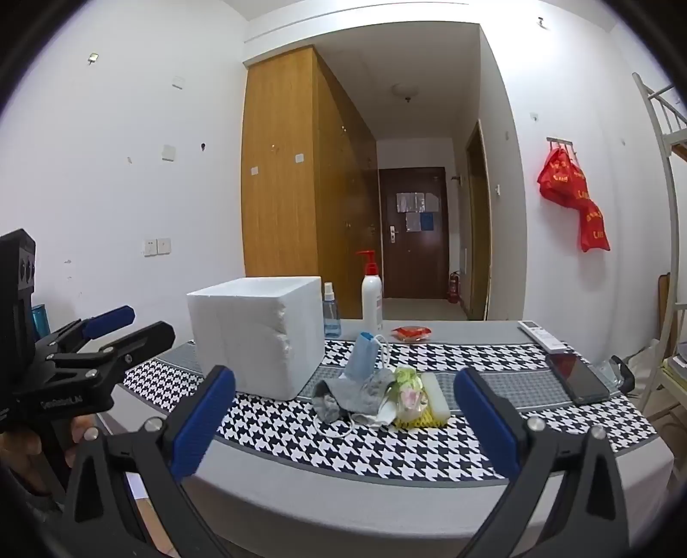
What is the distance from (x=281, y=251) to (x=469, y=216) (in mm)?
2253

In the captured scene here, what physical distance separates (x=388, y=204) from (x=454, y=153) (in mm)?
1342

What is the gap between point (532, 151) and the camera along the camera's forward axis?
1044mm

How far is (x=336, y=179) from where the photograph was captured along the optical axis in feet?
6.483

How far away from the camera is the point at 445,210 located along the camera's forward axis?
3656mm

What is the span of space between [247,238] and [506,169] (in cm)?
187.6

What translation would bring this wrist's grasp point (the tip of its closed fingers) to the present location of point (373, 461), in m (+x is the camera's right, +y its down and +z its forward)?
(0.030, 0.146, 0.110)

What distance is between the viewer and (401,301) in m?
3.933

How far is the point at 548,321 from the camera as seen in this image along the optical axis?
1198 millimetres

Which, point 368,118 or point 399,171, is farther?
point 399,171

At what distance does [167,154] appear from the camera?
106.2cm

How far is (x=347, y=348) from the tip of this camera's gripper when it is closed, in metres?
0.430

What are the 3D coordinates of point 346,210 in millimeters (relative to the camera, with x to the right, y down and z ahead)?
(24, -730, 2272)

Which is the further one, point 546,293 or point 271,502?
point 546,293

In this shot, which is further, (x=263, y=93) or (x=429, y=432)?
(x=263, y=93)

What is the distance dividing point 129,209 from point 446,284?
3.976 m

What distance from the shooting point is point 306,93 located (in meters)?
1.445

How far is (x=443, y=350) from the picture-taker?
505 mm

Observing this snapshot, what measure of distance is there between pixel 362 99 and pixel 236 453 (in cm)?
318.4

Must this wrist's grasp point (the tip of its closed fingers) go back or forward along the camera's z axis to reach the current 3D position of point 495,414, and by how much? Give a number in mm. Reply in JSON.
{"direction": "back", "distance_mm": 58}

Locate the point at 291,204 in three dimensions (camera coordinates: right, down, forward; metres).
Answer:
(-0.347, -0.579, 1.647)

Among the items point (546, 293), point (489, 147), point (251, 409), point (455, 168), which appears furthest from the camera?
point (455, 168)

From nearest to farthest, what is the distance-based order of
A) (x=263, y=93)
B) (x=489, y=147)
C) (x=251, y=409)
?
(x=251, y=409) < (x=263, y=93) < (x=489, y=147)

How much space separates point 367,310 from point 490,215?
1.896m

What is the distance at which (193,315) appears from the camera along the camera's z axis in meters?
0.366

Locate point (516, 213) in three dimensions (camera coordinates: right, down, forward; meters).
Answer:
(1.053, -0.476, 1.303)

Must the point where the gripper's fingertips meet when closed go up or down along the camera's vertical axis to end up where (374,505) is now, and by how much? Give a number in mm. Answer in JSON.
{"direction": "down", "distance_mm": 158}
